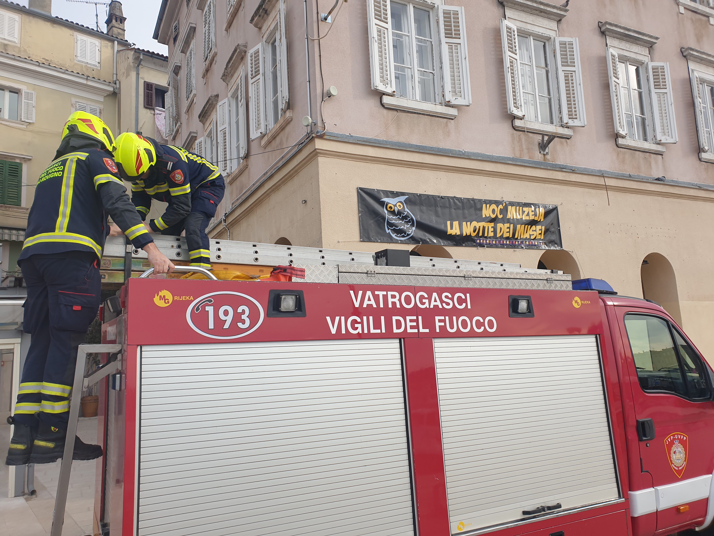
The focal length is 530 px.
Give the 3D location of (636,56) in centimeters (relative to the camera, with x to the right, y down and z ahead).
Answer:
(606, -456, 1138)

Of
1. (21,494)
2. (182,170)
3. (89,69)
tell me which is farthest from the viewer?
(89,69)

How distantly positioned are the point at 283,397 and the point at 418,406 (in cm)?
84

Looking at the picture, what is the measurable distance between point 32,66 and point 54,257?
20.1 meters

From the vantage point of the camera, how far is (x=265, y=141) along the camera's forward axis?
31.3 feet

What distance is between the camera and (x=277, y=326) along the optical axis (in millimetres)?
2820

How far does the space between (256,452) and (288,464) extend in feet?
0.61

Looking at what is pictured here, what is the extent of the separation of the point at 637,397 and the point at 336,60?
6.24 meters

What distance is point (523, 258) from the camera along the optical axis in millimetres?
9344

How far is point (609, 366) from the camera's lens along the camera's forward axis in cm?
396

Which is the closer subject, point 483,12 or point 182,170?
point 182,170

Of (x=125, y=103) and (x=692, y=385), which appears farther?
(x=125, y=103)

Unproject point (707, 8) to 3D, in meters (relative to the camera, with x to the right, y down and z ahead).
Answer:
(8.59, -6.35, 12.87)

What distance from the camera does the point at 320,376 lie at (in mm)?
2896

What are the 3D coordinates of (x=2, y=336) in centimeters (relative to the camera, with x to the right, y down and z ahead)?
(-498, 96, 739)

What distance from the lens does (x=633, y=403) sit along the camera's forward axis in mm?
3953

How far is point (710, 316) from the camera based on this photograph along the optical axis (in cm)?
1127

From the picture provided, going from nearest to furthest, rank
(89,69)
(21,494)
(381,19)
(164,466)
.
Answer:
(164,466), (21,494), (381,19), (89,69)

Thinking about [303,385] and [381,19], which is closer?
[303,385]

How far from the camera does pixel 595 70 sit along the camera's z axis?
34.9 feet

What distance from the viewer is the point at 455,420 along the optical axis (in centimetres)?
323

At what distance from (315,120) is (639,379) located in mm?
5559

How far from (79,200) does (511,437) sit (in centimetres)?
307
